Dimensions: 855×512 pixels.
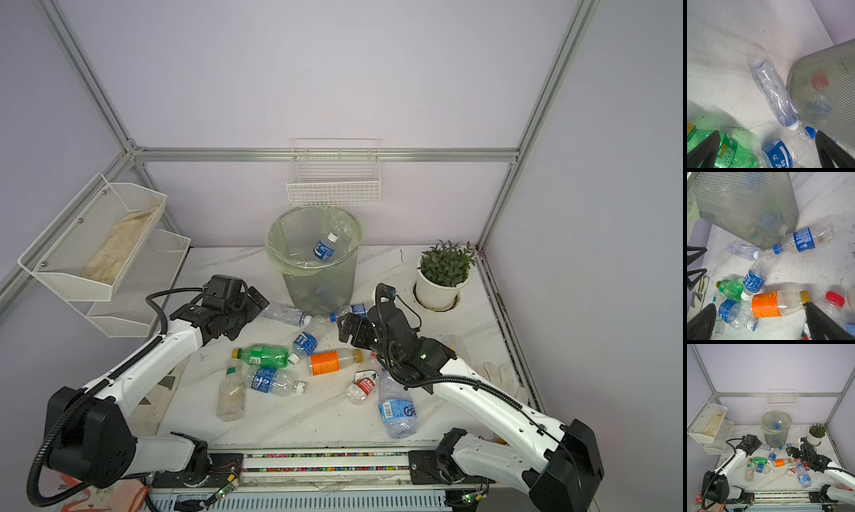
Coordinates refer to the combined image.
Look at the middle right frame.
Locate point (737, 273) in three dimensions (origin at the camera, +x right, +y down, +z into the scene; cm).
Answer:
(-15.1, 7.5, 40.8)

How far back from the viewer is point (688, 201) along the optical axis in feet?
0.401

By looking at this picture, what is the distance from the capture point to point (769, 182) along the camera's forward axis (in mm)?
171

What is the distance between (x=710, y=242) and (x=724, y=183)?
0.613m

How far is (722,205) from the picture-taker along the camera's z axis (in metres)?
0.148

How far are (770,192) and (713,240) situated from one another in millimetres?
580

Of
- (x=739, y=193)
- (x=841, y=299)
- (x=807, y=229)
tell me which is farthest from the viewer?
(x=807, y=229)

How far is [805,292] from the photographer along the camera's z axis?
241 millimetres

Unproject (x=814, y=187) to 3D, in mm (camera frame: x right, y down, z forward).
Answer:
(148, -222, 343)

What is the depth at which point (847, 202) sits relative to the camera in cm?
28.4

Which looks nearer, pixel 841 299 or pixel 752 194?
pixel 752 194

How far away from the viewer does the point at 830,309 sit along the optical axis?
0.237 meters

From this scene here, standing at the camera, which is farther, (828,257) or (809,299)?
(828,257)

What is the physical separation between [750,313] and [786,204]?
0.335 meters

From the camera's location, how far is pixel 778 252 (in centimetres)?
30.2

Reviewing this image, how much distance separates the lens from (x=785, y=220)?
262 millimetres

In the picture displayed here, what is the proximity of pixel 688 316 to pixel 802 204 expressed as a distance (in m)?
0.785

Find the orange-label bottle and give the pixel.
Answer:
(772, 305)

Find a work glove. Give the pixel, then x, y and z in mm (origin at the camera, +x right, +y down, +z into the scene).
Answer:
(697, 295), at (-425, 215, 501)
